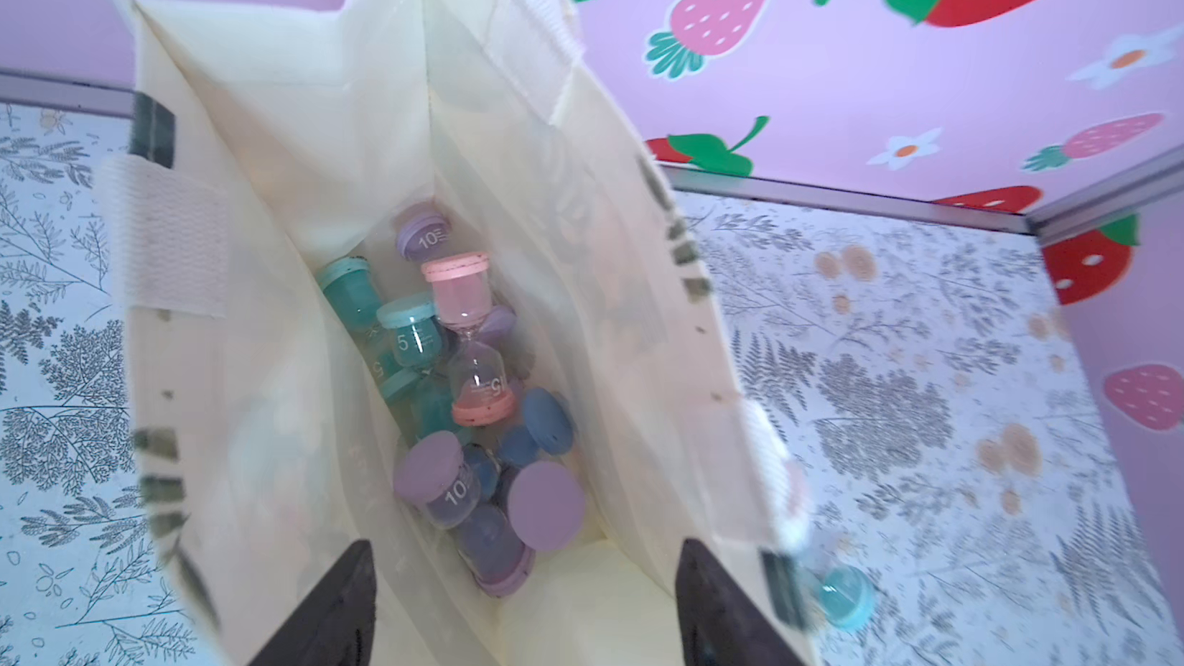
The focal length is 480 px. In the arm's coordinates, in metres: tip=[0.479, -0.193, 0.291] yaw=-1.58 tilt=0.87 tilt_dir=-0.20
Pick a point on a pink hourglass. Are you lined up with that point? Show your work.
Pink hourglass: at (485, 401)
Going straight down, the gripper lands at: (459, 512)
Offset right in the picture ~ 0.012 m
Offset up in the picture ~ 0.058 m
Picture right, in the arm's axes = (cos(yaw), sin(yaw)) = (cos(-1.58), sin(-1.58)) = (-0.009, -1.000)
Picture up, in the arm's axes = (-sin(yaw), cos(yaw)) = (1.000, -0.009)
Move = offset right * picture right + offset up * picture up = 0.012 * (-0.009, -1.000) + 0.058 * (1.000, -0.009) = (0.058, -0.013) m
Target = tip + move = (0.479, -0.193) + (0.058, -0.013) = (0.537, -0.206) m
Distance to move = sqrt(0.058**2 + (-0.013)**2) = 0.059 m
Lined up (within 0.02 m)? 0.059 >= 0.02, so no
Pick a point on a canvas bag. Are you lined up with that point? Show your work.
Canvas bag: at (307, 119)
Going straight down, the gripper lands at: (459, 512)
Offset right in the picture ~ -0.074 m
Offset up in the picture ~ 0.134 m
Picture right, in the arm's axes = (cos(yaw), sin(yaw)) = (cos(-1.58), sin(-1.58)) = (-0.009, -1.000)
Picture up, in the arm's axes = (-sin(yaw), cos(yaw)) = (1.000, -0.009)
Move = offset right * picture right + offset up * picture up = -0.074 * (-0.009, -1.000) + 0.134 * (1.000, -0.009) = (0.135, 0.073) m
Target = tip + move = (0.479, -0.193) + (0.135, 0.073) = (0.614, -0.120) m
Distance to move = sqrt(0.135**2 + 0.073**2) = 0.153 m
Lined up (within 0.02 m)? 0.153 >= 0.02, so no
